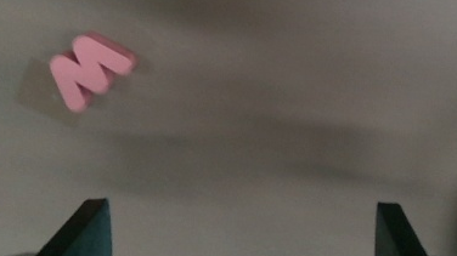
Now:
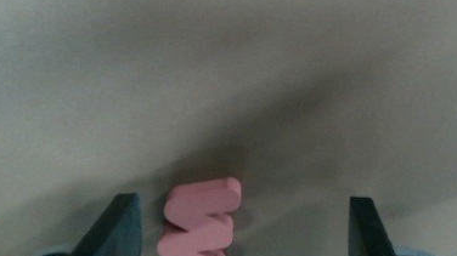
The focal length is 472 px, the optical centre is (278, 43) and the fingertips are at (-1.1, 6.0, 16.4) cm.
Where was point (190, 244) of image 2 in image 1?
[74, 73]
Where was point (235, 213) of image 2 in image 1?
[118, 76]
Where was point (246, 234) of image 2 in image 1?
[114, 94]
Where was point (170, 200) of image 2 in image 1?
[80, 37]
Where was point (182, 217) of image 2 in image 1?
[82, 54]
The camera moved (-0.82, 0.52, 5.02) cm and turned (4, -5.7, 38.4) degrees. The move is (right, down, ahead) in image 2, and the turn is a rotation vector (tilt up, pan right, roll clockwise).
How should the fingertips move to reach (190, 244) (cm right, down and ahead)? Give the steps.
Match in image 1: (74, 73)
Lens distortion: small
Corrected for the turn = (74, 73) rotated by (-4, 5.7, -38.4) degrees = (193, 206)
Shift in y = 206 − 244 = -38 px
Pixels from centre = 206 − 43 = 163 px
Depth = (focal length × move down − pixels from centre × move ahead) ÷ shift = (472 × 0.52 − 163 × 5.02) ÷ (-38) = (245.44 − 818.26) ÷ (-38) = -572.82 ÷ (-38) = 15.1 cm
Right of the camera = (x − centre x) × depth ÷ focal length = (190 − 278) × 15.1 ÷ 472 = -2.8 cm
Down from the camera = (y − centre y) × depth ÷ focal length = (244 − 43) × 15.1 ÷ 472 = 6.4 cm
Offset = (right, down, depth) − fingertips = (-2.8, 6.4, 15.1) − (-1.1, 6.0, 16.4) = (-1.7, 0.4, -1.3) cm
Between the fingers? yes
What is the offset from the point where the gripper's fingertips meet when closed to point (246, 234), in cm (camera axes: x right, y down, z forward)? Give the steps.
Match in image 1: (114, 94)
Lens distortion: small
Corrected for the turn = (114, 94) rotated by (-4, 5.7, -38.4) degrees = (236, 199)
Shift in y = 199 − 234 = -35 px
Pixels from centre = 199 − 43 = 156 px
Depth = (focal length × move down − pixels from centre × move ahead) ÷ shift = (472 × 0.52 − 156 × 5.02) ÷ (-35) = (245.44 − 783.12) ÷ (-35) = -537.68 ÷ (-35) = 15.4 cm
Right of the camera = (x − centre x) × depth ÷ focal length = (246 − 278) × 15.4 ÷ 472 = -1.0 cm
Down from the camera = (y − centre y) × depth ÷ focal length = (234 − 43) × 15.4 ÷ 472 = 6.2 cm
Offset = (right, down, depth) − fingertips = (-1.0, 6.2, 15.4) − (-1.1, 6.0, 16.4) = (0.1, 0.2, -1.0) cm
Between the fingers? yes
